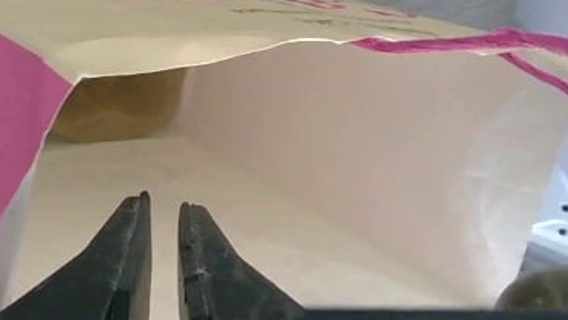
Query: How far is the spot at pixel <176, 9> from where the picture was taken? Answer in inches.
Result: 6.6
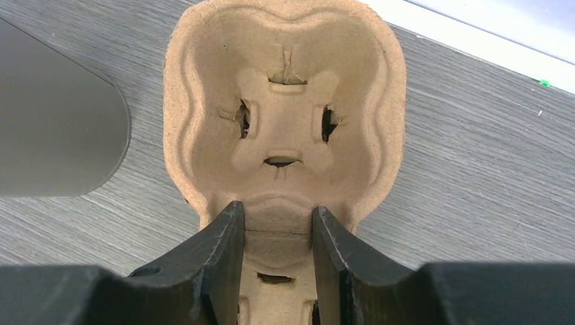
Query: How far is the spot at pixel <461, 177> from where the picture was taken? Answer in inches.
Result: 9.3
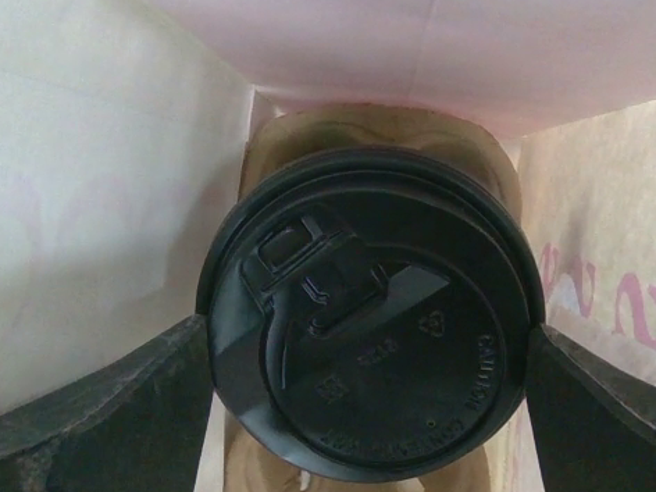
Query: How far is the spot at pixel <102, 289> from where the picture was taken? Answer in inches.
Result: 5.2
